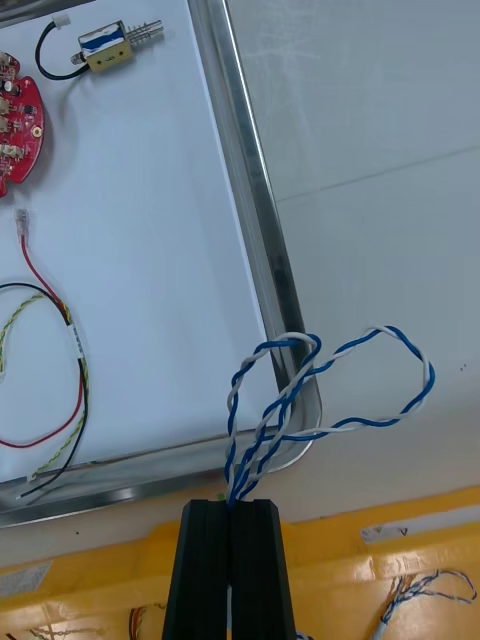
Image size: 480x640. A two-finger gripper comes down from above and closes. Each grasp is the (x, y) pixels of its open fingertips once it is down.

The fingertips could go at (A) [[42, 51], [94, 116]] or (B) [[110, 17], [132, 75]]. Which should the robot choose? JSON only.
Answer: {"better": "B", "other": "misses"}

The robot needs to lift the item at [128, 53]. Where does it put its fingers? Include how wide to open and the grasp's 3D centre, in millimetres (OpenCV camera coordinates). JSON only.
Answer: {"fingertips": [[103, 18], [126, 79]], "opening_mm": 40, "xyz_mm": [-74, -173, 249]}

